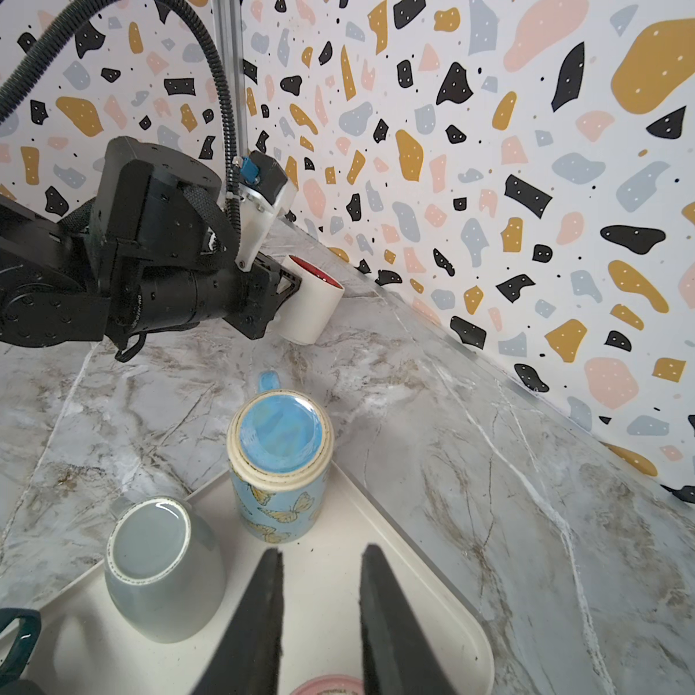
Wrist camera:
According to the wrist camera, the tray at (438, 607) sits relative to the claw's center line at 25.1 cm down.
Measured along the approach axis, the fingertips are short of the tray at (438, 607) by 14.5 cm.
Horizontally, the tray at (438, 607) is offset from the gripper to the right.
